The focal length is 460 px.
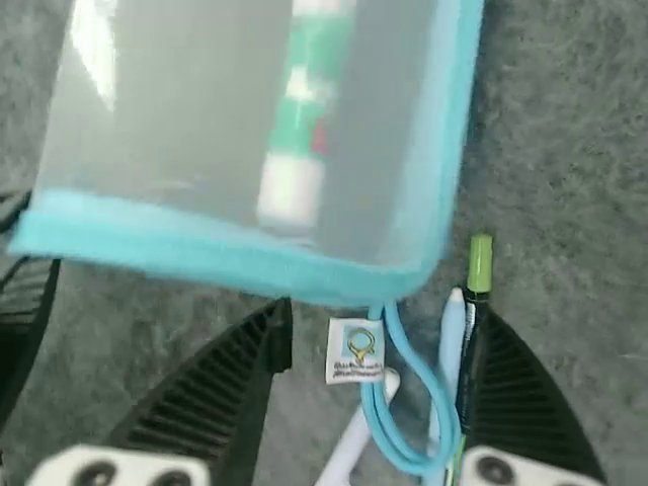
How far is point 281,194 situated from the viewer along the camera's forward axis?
19.3 cm

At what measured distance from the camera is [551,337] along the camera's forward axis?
22.3 centimetres

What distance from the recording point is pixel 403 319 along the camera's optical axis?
219mm

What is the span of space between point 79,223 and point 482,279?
16.1 centimetres

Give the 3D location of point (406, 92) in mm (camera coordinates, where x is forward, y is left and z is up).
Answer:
(194, -31, 64)

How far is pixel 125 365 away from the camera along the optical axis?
0.730 ft

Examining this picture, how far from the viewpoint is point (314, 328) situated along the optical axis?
0.22m

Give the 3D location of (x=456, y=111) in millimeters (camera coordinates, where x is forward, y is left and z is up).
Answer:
(181, -48, 52)

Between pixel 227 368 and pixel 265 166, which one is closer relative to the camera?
pixel 227 368

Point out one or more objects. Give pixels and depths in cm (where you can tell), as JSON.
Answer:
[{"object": "pull cord", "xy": [379, 423]}, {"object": "pale pen", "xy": [452, 334], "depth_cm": 21.4}, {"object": "green pen", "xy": [478, 265], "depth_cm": 20.6}]

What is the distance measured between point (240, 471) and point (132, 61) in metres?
0.16

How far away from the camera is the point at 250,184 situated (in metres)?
0.19

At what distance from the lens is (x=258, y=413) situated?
10.4cm

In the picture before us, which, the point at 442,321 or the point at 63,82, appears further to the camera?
the point at 442,321

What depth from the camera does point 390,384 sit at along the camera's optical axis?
0.22 m

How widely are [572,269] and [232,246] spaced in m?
0.16

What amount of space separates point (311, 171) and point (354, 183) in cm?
1.9

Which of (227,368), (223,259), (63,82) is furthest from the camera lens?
(63,82)
